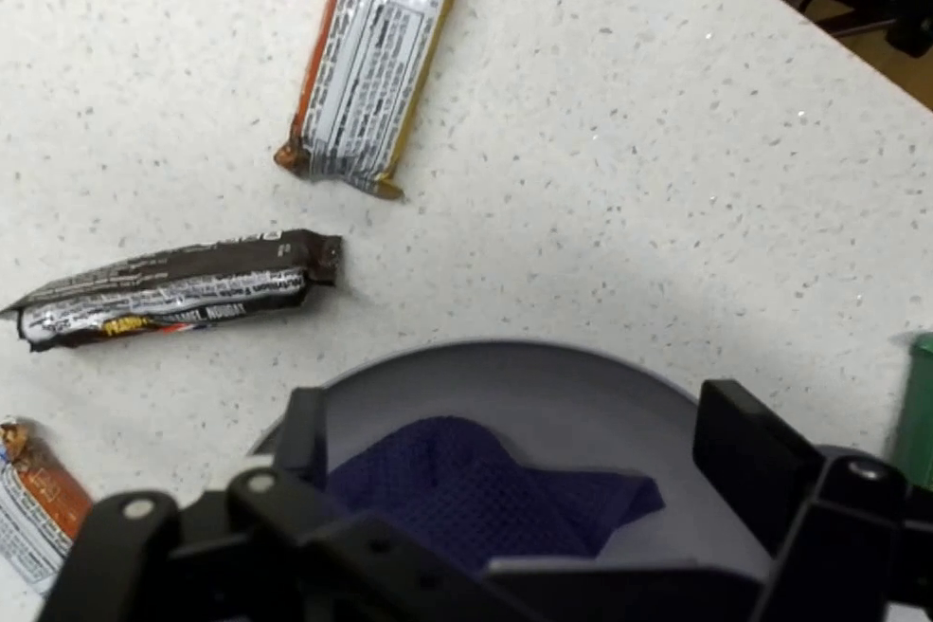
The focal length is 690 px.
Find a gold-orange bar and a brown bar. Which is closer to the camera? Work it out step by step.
Gold-orange bar: at (370, 91), depth: about 23.8 cm
Brown bar: at (177, 289), depth: about 26.6 cm
Comparison: 23.8 < 26.6
Closer: gold-orange bar
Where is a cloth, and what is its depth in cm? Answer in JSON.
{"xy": [452, 493], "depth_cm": 26.8}
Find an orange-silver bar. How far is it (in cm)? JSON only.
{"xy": [20, 506], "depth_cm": 30.2}
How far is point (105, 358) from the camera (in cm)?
30.6
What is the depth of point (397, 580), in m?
0.082
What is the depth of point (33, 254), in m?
0.290
